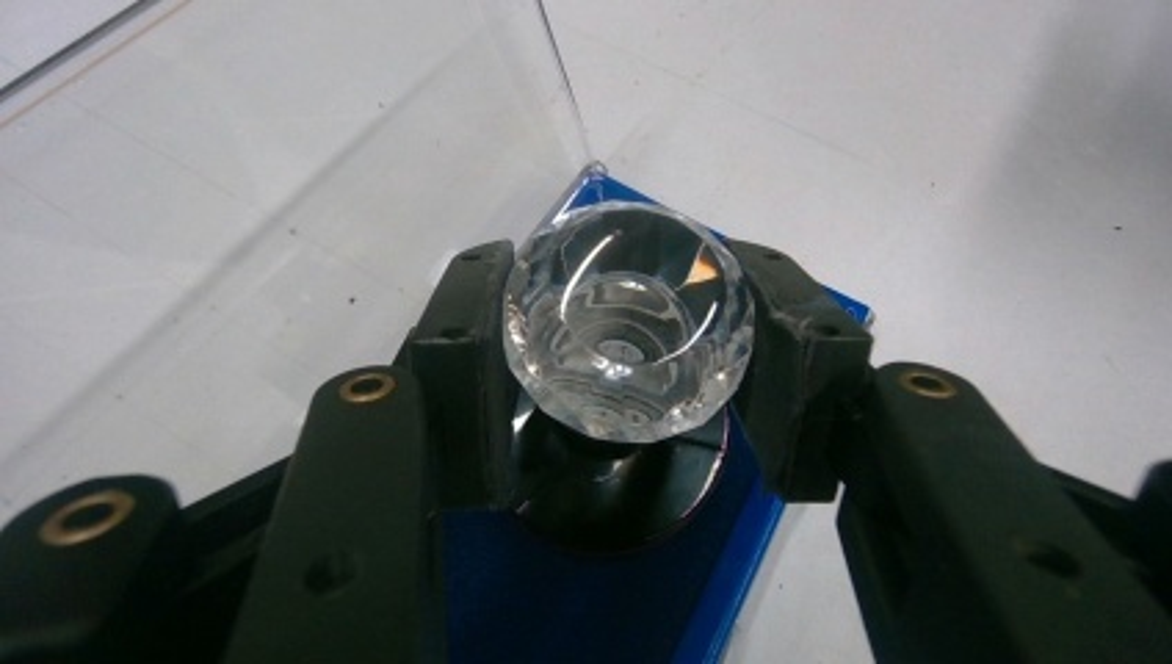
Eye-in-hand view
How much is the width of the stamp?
To grasp the stamp, the gripper must open about 3.4 centimeters.

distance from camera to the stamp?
The distance from the camera to the stamp comes out to 8.4 centimeters.

